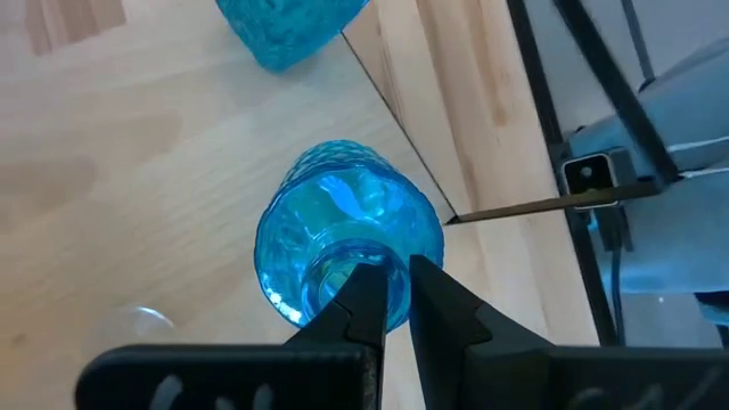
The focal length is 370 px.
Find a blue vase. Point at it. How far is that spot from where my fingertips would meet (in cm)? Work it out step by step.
Where the fingertips would meet: pixel (401, 272), depth ≈ 11.0 cm
Blue vase: pixel (347, 216), depth ≈ 10.9 cm
Ahead = object depth − fingertip depth = 10.9 − 11.0 = -0.1 cm
Right of the fingertips ≈ -1.6 cm
Down from the fingertips ≈ -1.6 cm
Distance = √(ahead² + right² + down²) = √((-0.1)² + (-1.6)² + (-1.6)²) = 2.3 cm
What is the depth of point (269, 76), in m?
0.22
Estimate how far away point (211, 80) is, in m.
0.21
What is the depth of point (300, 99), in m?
0.23
